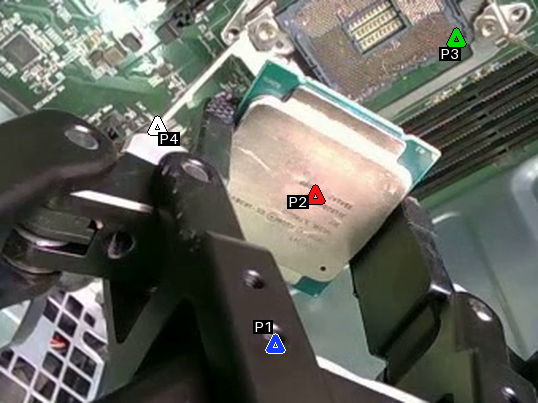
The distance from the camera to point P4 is 0.265 m.
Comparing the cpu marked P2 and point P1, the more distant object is the cpu marked P2.
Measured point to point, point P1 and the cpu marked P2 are 0.070 m apart.
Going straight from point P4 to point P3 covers 0.125 m.
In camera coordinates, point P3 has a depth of 0.245 m.
